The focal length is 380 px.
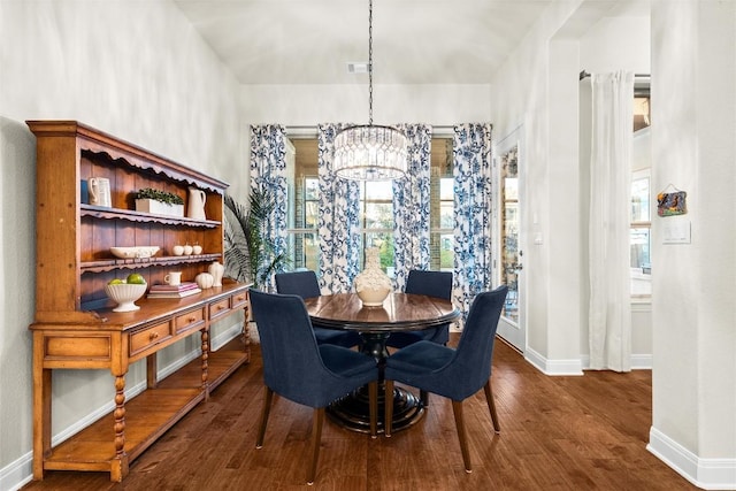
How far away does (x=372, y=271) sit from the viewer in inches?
103

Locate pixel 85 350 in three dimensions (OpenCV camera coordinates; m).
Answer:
(-1.39, 0.52, 1.86)

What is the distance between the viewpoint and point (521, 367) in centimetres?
362

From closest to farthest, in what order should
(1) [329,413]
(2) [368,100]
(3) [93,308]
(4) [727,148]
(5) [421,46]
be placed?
(4) [727,148] → (3) [93,308] → (1) [329,413] → (5) [421,46] → (2) [368,100]

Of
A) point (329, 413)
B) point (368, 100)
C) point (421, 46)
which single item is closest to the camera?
point (329, 413)

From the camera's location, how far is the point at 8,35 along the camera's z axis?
1835 mm

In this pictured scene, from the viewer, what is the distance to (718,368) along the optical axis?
1.86 metres

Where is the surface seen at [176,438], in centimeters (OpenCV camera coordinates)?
(-118, 119, 231)

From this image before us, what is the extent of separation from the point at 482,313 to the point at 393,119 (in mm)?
3635

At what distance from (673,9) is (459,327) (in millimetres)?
3733

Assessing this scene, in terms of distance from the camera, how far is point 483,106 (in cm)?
500

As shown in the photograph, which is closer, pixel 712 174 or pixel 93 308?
pixel 712 174

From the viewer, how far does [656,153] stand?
217 centimetres

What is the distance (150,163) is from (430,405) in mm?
2595

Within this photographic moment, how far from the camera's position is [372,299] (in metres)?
2.60

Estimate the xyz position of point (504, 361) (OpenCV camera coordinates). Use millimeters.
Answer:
(1370, 1168, 3787)

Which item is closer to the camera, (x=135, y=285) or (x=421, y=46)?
(x=135, y=285)

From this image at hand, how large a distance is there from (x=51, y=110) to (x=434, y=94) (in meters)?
4.11

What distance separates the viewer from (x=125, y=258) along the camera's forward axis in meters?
2.34

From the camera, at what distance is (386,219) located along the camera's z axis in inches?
201

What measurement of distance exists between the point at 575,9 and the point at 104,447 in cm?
435

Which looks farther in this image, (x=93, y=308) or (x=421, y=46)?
(x=421, y=46)

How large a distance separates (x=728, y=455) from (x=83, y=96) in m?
4.07
